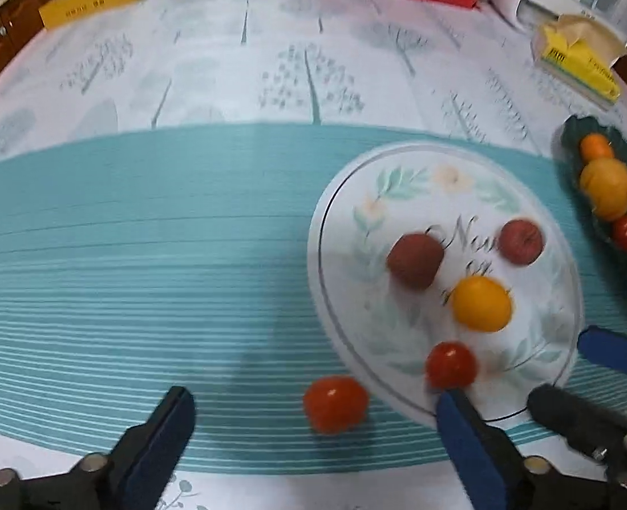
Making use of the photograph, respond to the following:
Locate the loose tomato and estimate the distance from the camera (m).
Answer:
[335, 404], 0.139 m

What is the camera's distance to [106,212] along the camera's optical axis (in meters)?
0.203

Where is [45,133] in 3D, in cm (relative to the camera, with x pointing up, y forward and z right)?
(12.0, 23.9, -24.2)

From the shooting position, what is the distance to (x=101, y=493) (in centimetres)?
5.6

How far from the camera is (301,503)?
0.449ft

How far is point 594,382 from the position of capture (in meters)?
0.174

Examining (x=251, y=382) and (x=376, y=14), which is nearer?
(x=251, y=382)

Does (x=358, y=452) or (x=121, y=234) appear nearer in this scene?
(x=358, y=452)

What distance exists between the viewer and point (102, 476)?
2.34 inches

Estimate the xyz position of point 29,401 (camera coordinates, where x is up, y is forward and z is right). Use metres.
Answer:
(-0.079, 0.142, -0.168)

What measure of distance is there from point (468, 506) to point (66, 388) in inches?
9.10

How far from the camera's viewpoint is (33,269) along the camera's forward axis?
0.592ft

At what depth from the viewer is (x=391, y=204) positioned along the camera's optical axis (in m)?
0.220

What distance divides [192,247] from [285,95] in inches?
5.94

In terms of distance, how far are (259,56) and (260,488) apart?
338mm

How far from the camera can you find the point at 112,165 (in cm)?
22.2

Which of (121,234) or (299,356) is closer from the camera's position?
(299,356)

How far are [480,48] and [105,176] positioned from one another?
0.441 meters
